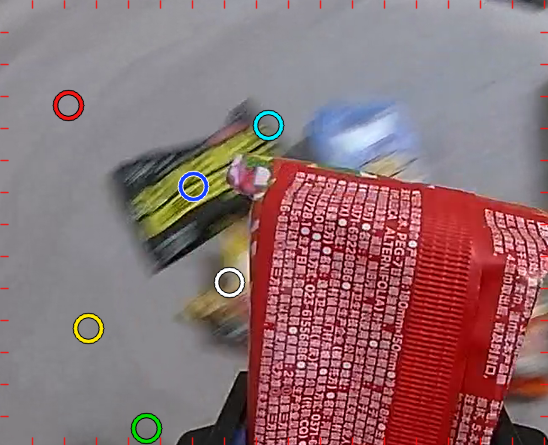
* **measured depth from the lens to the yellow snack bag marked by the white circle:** 30.2 cm.
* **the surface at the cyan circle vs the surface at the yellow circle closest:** The surface at the yellow circle.
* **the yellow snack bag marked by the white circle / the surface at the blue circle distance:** 8.0 cm.
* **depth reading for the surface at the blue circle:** 34.7 cm.
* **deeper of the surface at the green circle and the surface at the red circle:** The surface at the red circle.
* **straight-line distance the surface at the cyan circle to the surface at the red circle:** 15.7 cm.
